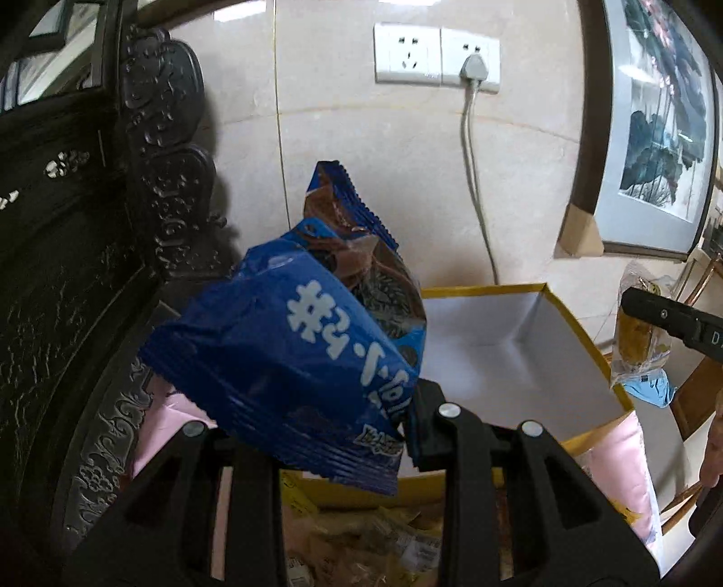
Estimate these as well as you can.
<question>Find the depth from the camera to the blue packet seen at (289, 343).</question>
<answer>0.052 metres</answer>
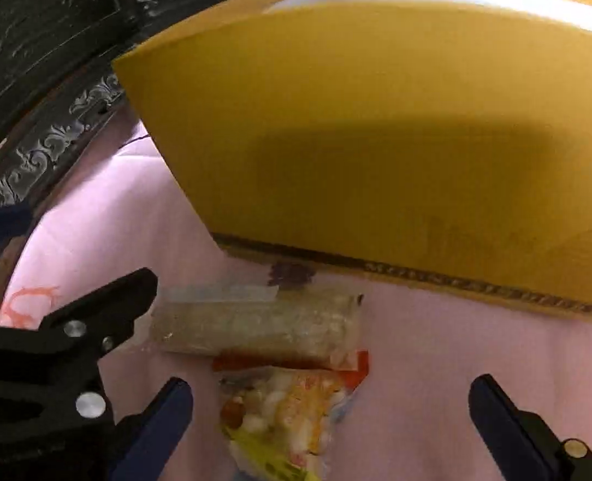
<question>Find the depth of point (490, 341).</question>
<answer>0.123 metres</answer>
